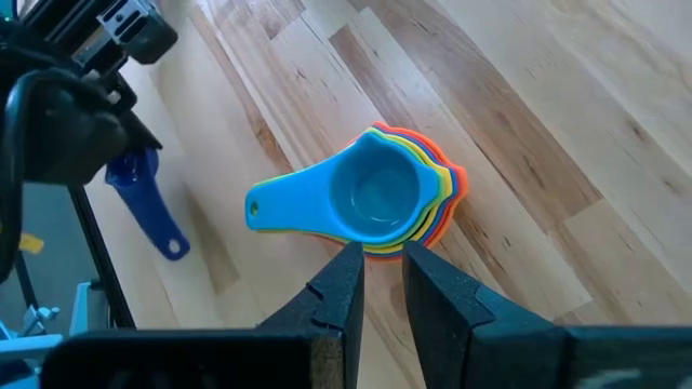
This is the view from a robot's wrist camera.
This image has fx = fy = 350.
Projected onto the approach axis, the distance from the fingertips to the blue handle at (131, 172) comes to 19 cm.
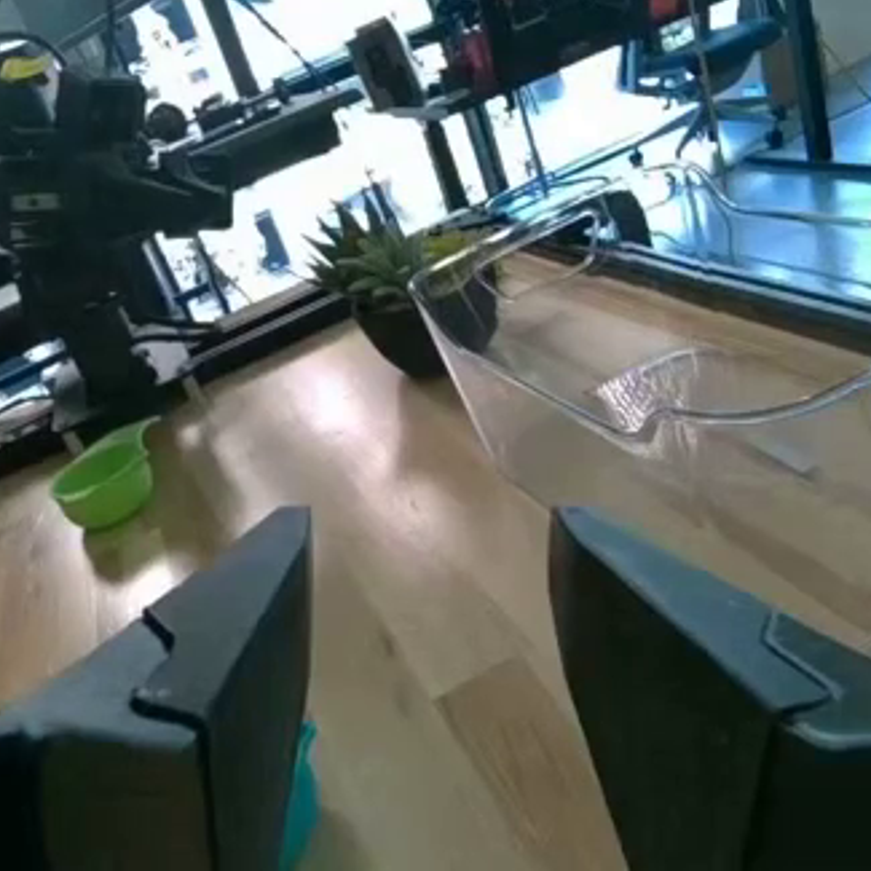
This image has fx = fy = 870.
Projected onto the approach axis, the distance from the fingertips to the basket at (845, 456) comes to 13 cm.
